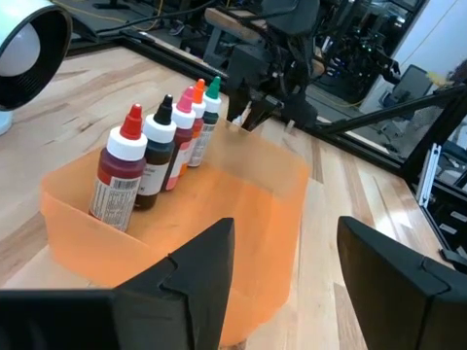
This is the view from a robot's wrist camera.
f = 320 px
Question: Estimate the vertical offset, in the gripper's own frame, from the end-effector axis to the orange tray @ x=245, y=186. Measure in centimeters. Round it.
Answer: Down: 11 cm

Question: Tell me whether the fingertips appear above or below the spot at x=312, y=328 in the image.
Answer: Above

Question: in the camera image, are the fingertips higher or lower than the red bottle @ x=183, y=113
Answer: Lower

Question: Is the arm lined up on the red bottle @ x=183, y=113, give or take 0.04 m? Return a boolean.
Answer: False

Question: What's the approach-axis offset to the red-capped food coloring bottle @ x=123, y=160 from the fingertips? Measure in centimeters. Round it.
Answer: 13 cm

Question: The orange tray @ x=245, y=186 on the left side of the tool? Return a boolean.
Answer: True

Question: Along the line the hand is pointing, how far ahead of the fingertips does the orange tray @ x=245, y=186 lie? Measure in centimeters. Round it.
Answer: 32 cm

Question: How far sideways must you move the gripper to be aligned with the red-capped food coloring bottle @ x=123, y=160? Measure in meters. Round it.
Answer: Left: 0.11 m

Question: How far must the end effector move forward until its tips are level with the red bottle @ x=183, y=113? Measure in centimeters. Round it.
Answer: 22 cm

